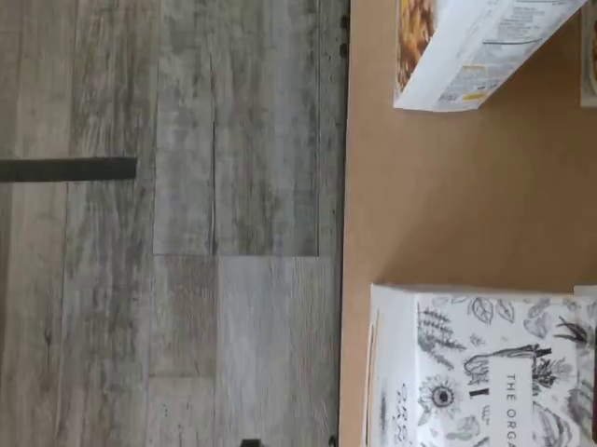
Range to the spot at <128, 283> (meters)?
Roughly 0.456 m

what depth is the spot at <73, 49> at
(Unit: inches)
Roughly 18.6 in

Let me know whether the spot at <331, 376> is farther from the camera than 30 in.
No

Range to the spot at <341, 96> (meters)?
Roughly 0.468 m

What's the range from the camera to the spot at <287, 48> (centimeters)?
Roughly 47.2 cm

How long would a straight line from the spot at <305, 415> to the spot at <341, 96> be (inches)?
Roughly 10.3 in

